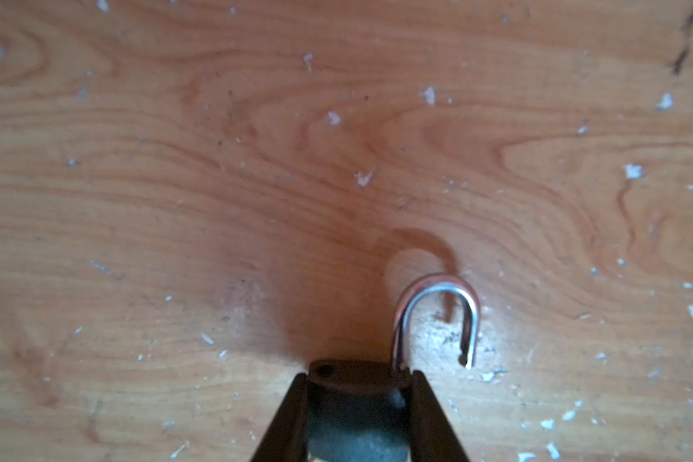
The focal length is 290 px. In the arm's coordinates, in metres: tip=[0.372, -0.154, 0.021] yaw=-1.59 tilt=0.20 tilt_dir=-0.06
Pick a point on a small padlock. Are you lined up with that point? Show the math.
Small padlock: pixel (356, 429)
Going straight down, the gripper lands at: (353, 389)
Offset right in the picture ≈ 0.001 m
Offset up in the picture ≈ -0.004 m
Picture right, in the arm's axes = (cos(yaw), sin(yaw)) = (cos(-1.59), sin(-1.59)) = (-0.019, -1.000)
Picture up, in the arm's axes = (-sin(yaw), cos(yaw)) = (1.000, -0.019)
Move = offset right * picture right + offset up * picture up = 0.001 * (-0.019, -1.000) + (-0.004) * (1.000, -0.019) = (-0.004, -0.001) m
Target = tip + move = (0.372, -0.154) + (-0.004, -0.001) = (0.368, -0.155) m
Length of the move = sqrt((-0.004)^2 + (-0.001)^2) = 0.004 m
Lined up (within 0.02 m)? 0.004 < 0.02, so yes
